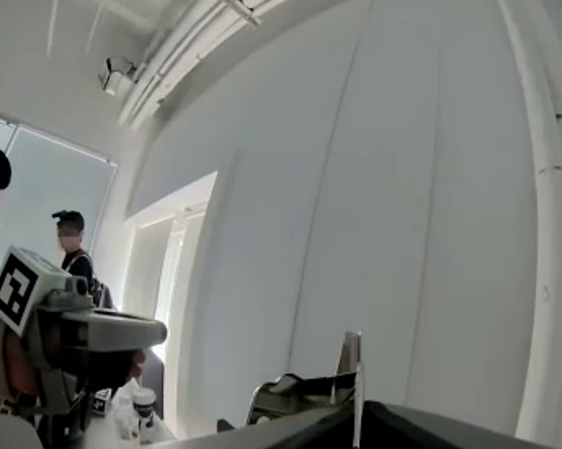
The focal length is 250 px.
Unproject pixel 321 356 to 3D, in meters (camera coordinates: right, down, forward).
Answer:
(0.077, 0.292, 0.494)

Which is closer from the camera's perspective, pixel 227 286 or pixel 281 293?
pixel 281 293

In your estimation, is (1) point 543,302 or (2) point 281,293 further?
(2) point 281,293

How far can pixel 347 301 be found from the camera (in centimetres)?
49.5

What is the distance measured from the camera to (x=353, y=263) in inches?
20.31

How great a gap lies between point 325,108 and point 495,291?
730 mm

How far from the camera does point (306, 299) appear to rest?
1.900 feet

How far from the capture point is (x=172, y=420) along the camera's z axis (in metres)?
0.87

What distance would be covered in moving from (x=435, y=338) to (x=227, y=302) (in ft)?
2.14

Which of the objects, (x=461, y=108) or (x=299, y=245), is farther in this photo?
(x=299, y=245)

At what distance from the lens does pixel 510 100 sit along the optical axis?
0.37 meters

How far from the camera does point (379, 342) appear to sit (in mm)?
408

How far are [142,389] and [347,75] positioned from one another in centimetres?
132.8

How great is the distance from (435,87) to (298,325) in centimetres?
69.3

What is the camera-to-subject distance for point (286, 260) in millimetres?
672

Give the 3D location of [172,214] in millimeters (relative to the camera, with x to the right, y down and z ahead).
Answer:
(-875, -96, 2075)

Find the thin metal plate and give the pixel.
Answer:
[353, 387]

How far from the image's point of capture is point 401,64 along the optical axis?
642 mm
